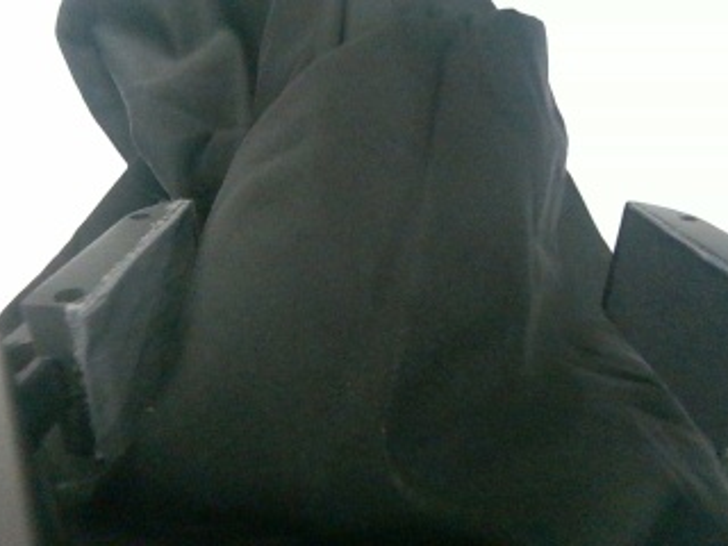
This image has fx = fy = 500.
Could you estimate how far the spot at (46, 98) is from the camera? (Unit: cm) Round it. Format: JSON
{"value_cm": 14}
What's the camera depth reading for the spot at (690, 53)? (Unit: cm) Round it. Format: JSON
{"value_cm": 19}
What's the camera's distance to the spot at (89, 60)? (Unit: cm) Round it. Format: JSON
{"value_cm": 12}
